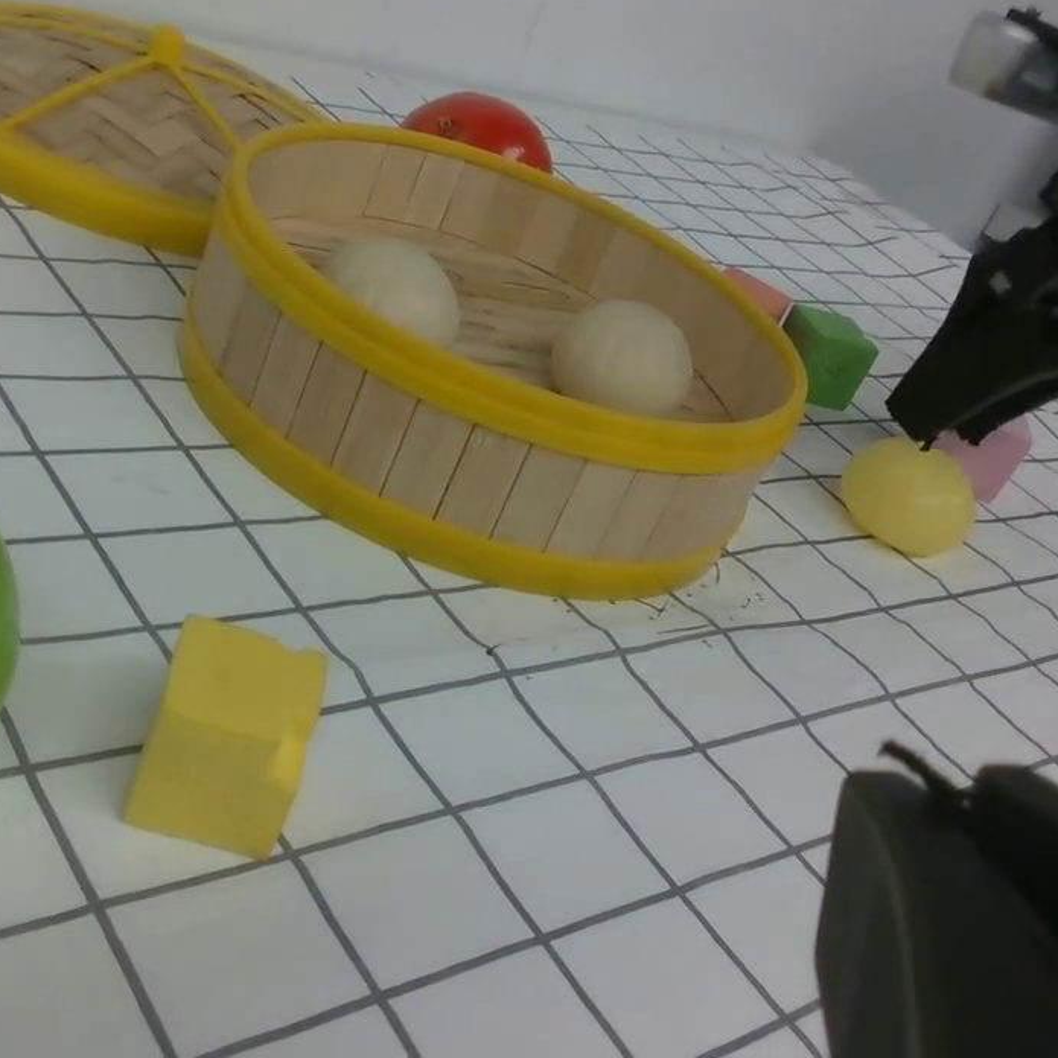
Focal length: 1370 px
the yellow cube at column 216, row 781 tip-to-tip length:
4.8 cm.
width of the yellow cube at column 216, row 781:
3.3 cm.
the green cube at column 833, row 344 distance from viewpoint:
63.4 cm.
